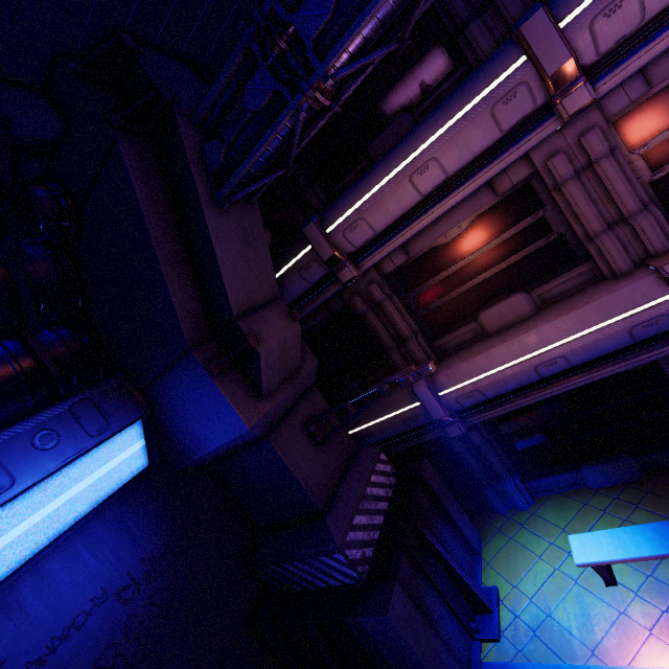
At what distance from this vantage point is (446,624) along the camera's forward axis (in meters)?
6.65

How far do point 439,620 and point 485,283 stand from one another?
23.4 feet

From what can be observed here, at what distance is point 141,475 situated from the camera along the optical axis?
7180mm

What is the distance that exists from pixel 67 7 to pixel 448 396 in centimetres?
925

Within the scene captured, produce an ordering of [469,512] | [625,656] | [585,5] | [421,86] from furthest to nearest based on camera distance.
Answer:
[469,512]
[421,86]
[625,656]
[585,5]

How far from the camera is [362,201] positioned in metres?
7.23

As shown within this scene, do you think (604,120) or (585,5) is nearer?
(585,5)

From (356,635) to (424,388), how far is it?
500 centimetres

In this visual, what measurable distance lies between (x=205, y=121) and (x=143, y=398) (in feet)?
17.7

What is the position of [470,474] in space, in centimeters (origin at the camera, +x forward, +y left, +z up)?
(957, -390, -399)

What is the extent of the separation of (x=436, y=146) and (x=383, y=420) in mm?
6452

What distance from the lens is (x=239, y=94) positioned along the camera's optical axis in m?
5.22

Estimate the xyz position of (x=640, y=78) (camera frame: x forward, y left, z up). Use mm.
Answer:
(5758, -5263, 4399)

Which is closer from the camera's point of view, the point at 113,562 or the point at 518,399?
the point at 113,562

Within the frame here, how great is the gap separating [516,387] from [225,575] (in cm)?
782

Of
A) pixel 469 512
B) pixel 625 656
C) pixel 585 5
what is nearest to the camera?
pixel 585 5

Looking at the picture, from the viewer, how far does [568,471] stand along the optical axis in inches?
341

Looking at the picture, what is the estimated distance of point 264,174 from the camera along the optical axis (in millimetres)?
8734

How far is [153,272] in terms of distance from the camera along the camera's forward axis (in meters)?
5.57

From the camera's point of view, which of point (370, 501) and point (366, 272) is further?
point (366, 272)

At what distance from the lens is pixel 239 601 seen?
7.53m

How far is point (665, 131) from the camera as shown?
234 inches

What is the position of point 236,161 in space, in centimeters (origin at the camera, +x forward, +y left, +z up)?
(564, 165, 292)
